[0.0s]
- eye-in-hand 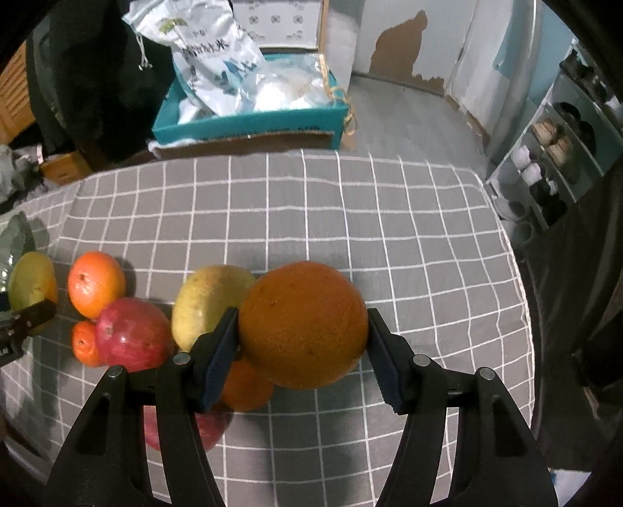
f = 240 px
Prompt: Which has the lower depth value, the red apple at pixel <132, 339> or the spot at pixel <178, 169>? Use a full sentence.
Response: Checking the red apple at pixel <132, 339> against the spot at pixel <178, 169>, the one with less depth is the red apple at pixel <132, 339>.

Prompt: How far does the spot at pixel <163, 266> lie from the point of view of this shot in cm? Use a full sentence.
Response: The z-distance from the camera to the spot at pixel <163, 266> is 21.6 centimetres.

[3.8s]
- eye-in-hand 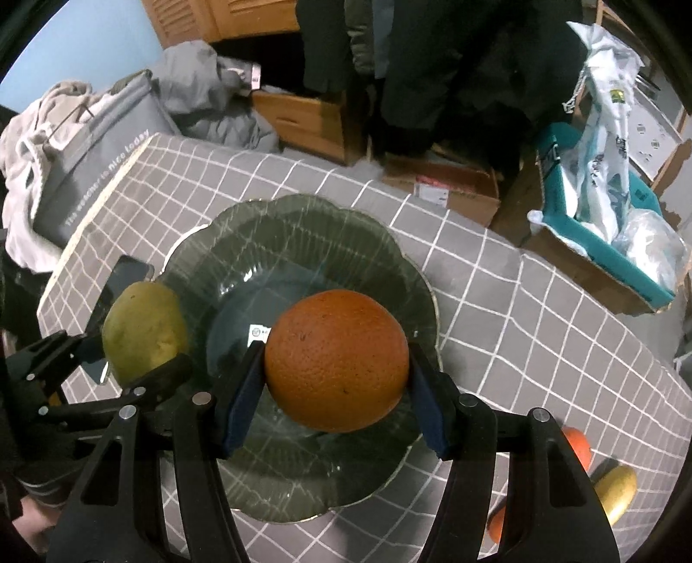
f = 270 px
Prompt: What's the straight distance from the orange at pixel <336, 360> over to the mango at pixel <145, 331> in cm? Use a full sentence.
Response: The orange at pixel <336, 360> and the mango at pixel <145, 331> sit about 11.7 centimetres from each other.

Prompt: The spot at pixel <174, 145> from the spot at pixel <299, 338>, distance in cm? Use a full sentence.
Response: The segment joining the spot at pixel <174, 145> and the spot at pixel <299, 338> has a length of 39.6 centimetres.

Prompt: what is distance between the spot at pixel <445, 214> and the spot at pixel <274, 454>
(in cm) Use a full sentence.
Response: The distance of the spot at pixel <445, 214> from the spot at pixel <274, 454> is about 25.4 centimetres.

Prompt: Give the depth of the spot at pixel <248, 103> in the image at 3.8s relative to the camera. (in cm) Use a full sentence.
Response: The camera sees the spot at pixel <248, 103> in the image at 3.8s at a depth of 67.2 centimetres.

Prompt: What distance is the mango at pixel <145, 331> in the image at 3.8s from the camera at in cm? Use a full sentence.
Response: The camera's distance to the mango at pixel <145, 331> in the image at 3.8s comes out to 12.6 centimetres.

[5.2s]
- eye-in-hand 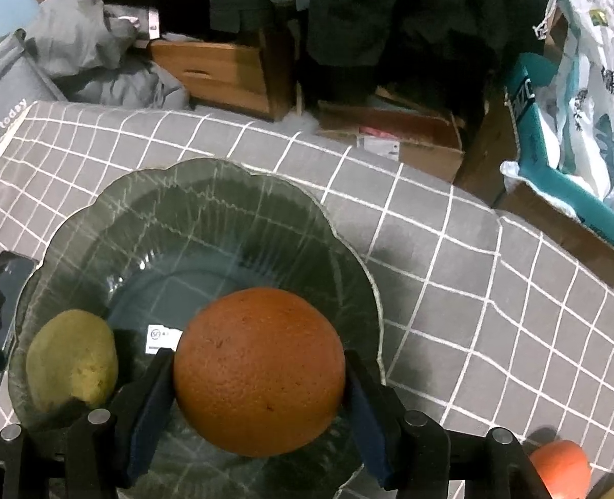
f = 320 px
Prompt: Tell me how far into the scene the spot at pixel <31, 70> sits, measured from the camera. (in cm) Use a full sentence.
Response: Relative to the camera, the spot at pixel <31, 70> sits at a depth of 27.6 centimetres.

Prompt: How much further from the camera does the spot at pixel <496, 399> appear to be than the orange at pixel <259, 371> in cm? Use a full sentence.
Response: How much farther the spot at pixel <496, 399> is than the orange at pixel <259, 371> from the camera: 6.7 centimetres.

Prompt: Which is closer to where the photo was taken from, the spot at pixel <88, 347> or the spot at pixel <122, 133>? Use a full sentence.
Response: Comparing the spot at pixel <88, 347> with the spot at pixel <122, 133>, the nearer to the camera is the spot at pixel <88, 347>.

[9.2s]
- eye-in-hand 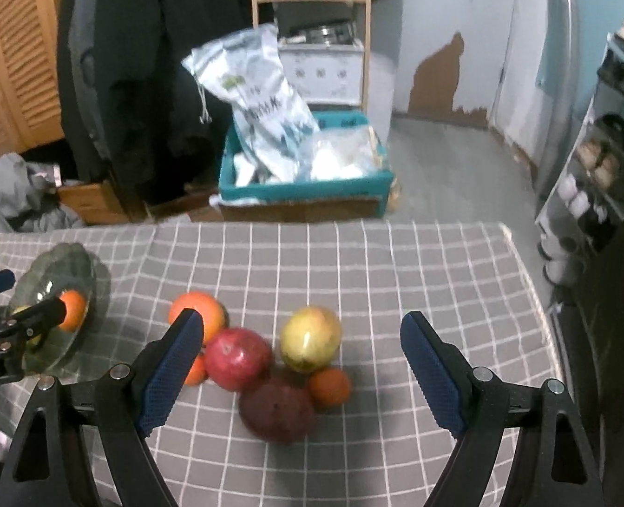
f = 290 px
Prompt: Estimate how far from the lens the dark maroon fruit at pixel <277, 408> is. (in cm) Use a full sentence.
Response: The range from the camera to the dark maroon fruit at pixel <277, 408> is 23.0 centimetres.

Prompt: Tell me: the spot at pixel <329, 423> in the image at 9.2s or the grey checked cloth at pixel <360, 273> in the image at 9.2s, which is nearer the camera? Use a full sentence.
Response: Of the spot at pixel <329, 423> in the image at 9.2s and the grey checked cloth at pixel <360, 273> in the image at 9.2s, the lower depth value goes to the spot at pixel <329, 423> in the image at 9.2s.

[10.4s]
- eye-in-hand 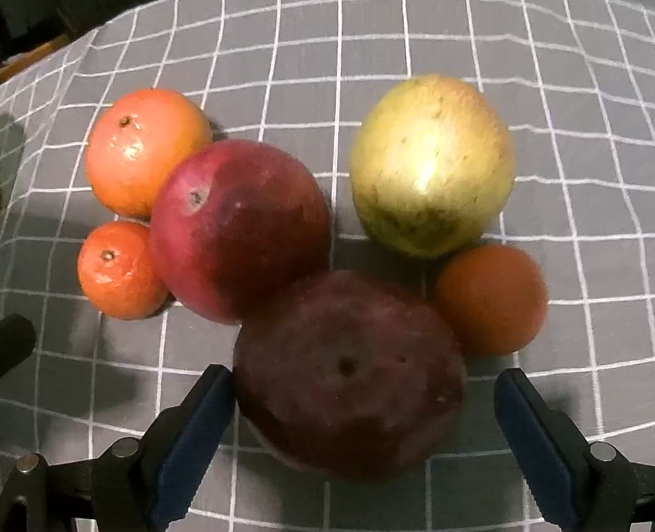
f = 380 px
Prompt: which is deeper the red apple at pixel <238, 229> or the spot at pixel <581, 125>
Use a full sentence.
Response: Looking at the red apple at pixel <238, 229> and the spot at pixel <581, 125>, the one further back is the spot at pixel <581, 125>.

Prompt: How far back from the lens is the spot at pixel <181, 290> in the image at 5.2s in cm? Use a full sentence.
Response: The depth of the spot at pixel <181, 290> in the image at 5.2s is 20.4 centimetres.

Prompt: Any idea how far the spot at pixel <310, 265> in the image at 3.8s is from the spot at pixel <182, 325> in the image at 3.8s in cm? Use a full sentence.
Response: The real-world distance between the spot at pixel <310, 265> in the image at 3.8s and the spot at pixel <182, 325> in the image at 3.8s is approximately 11.9 centimetres.

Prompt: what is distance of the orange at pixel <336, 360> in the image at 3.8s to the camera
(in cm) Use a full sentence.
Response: From where the picture was taken, the orange at pixel <336, 360> in the image at 3.8s is about 8.9 centimetres away.

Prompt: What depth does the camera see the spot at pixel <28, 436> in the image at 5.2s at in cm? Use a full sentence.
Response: The spot at pixel <28, 436> in the image at 5.2s appears at a camera distance of 4.8 centimetres.

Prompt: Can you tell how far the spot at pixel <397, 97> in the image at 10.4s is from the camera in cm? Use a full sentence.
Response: The range from the camera to the spot at pixel <397, 97> in the image at 10.4s is 12.2 centimetres.

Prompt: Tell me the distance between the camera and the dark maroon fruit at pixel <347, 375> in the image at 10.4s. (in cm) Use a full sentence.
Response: The distance between the lens and the dark maroon fruit at pixel <347, 375> in the image at 10.4s is 9.5 centimetres.

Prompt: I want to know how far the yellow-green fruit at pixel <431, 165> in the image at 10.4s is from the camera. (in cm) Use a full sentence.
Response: From the lens, the yellow-green fruit at pixel <431, 165> in the image at 10.4s is about 11.2 centimetres away.

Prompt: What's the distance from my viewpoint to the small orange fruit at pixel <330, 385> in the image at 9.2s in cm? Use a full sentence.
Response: The image puts the small orange fruit at pixel <330, 385> in the image at 9.2s at a depth of 26.4 centimetres.

